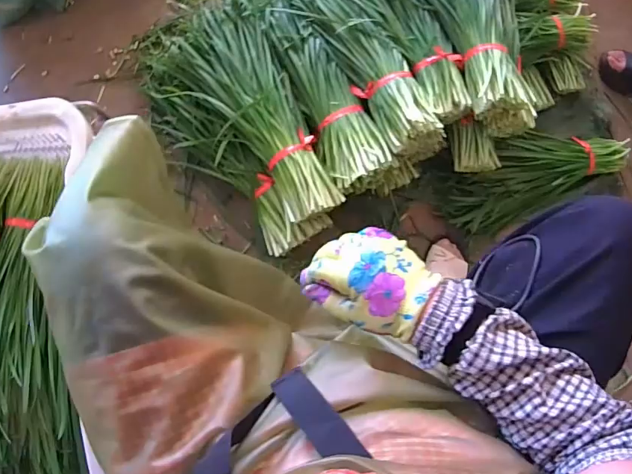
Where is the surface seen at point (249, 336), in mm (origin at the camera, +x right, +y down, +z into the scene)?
(-65, 97, 439)

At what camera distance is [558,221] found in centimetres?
45.9

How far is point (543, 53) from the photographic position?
36.54 inches

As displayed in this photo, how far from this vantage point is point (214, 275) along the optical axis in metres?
0.508

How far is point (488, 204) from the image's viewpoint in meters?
0.872

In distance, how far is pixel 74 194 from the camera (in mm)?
370

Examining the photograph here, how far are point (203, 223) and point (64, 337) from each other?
51.9 cm

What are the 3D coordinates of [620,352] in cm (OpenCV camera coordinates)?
(33.6, 13.5, 41.8)

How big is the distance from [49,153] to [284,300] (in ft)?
1.388

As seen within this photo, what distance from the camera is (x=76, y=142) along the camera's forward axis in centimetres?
47.4

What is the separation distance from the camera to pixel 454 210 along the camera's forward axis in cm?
88.6

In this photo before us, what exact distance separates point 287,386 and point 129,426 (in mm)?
143

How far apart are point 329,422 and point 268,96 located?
0.586m

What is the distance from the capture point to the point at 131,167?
0.451m

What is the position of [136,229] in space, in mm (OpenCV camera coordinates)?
(-158, -5, 383)

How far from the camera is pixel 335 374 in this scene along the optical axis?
0.368 meters
